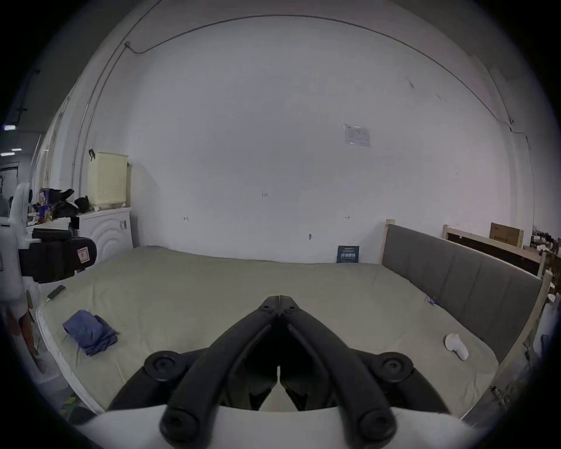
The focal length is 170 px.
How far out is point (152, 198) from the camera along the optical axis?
3.928ft

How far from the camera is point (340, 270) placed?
102.2cm

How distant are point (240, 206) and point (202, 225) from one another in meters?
0.342

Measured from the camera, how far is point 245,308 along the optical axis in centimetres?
60.8

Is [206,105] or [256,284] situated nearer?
[256,284]

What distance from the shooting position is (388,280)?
0.802 meters

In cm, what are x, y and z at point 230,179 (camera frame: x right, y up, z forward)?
(-36.9, 33.5, 115.5)

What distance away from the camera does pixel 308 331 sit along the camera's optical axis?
0.068 meters

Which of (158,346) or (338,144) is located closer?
(158,346)

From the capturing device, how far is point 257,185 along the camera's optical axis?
1155mm

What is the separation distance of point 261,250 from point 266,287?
1.450 feet

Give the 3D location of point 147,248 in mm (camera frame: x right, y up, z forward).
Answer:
(-1154, -204, 1128)

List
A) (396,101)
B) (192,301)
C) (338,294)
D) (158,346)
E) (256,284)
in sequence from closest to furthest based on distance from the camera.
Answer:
(158,346)
(192,301)
(338,294)
(256,284)
(396,101)

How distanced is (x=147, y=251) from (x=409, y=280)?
1.867 m

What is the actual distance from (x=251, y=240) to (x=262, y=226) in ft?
0.442

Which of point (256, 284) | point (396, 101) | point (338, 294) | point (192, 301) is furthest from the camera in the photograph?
point (396, 101)

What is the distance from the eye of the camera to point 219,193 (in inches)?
46.13

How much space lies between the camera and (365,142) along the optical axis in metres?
1.071

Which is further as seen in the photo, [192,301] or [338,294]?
[338,294]

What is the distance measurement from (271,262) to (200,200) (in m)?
0.721

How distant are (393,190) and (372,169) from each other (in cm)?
25.2

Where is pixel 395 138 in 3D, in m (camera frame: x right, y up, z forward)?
(0.954, 0.722, 1.042)

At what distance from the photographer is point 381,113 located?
101.2cm
